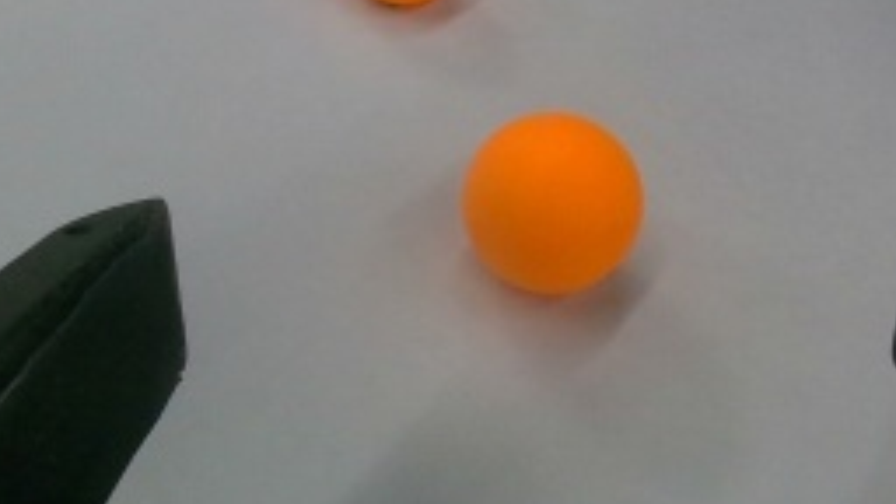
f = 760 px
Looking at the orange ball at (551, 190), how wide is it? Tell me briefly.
The orange ball at (551, 190) measures 1.5 in across.
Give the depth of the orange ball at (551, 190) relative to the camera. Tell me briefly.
From the viewpoint of this photo, the orange ball at (551, 190) is 6.0 in away.
